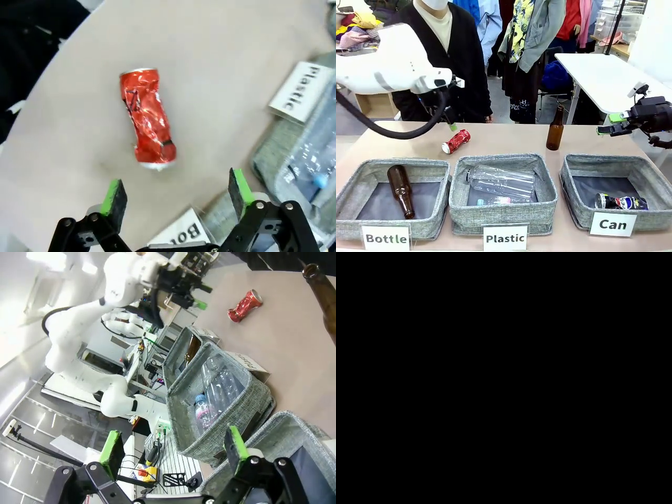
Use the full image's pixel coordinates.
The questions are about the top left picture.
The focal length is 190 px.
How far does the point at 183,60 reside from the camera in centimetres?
26.4

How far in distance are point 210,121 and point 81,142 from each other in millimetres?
196

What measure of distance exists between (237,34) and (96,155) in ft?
0.96

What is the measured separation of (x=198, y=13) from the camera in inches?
10.12

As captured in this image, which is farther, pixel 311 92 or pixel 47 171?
pixel 47 171

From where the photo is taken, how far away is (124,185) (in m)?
0.28

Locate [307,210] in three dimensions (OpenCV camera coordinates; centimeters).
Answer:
(28.1, 16.6, 28.6)

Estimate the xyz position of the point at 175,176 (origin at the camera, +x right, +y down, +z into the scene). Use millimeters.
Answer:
(11, 73, 284)

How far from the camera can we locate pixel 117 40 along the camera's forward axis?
0.26 m

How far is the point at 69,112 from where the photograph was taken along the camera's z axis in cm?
26.3

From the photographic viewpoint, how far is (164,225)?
0.29m

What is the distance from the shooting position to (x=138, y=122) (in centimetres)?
23.1

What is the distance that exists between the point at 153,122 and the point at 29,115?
8.48 inches

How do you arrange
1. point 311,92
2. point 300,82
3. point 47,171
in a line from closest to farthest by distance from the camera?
point 311,92 → point 300,82 → point 47,171

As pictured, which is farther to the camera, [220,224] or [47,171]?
[47,171]

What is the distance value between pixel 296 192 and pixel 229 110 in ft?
0.68

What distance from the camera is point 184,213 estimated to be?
0.961 ft
